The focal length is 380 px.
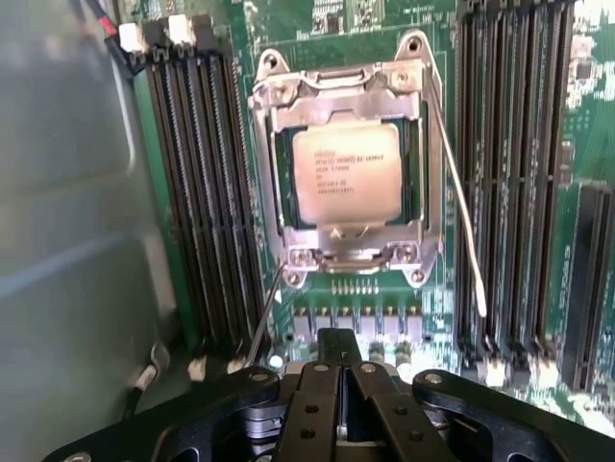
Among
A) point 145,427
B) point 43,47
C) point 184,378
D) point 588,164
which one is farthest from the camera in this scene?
point 184,378

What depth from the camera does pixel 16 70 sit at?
11.4 centimetres

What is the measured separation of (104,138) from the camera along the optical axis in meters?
0.150

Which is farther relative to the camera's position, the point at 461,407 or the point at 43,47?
the point at 43,47

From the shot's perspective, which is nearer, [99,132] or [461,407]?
[461,407]

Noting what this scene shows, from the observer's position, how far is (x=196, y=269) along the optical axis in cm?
18.1

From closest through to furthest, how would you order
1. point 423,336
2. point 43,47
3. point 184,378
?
1. point 43,47
2. point 423,336
3. point 184,378

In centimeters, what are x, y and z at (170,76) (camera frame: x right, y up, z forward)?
(-5.7, 6.7, 15.8)

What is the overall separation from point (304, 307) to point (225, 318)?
0.131ft

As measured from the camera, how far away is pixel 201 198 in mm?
171

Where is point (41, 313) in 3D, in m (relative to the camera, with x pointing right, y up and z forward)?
(-0.085, -0.025, 0.120)

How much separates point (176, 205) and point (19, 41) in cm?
8.0

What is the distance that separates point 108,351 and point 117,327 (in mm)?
10

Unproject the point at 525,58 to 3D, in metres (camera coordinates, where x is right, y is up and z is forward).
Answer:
(0.079, 0.064, 0.136)

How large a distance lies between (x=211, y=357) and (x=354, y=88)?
0.457 ft

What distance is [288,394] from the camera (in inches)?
4.12

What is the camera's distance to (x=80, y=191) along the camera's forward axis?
0.448 ft

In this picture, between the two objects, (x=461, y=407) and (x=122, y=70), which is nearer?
(x=461, y=407)

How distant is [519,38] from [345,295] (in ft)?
0.400

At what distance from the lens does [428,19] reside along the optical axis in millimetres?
140

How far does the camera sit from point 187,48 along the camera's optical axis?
143 millimetres

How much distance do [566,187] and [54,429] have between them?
20.6cm

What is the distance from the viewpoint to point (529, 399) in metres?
0.177
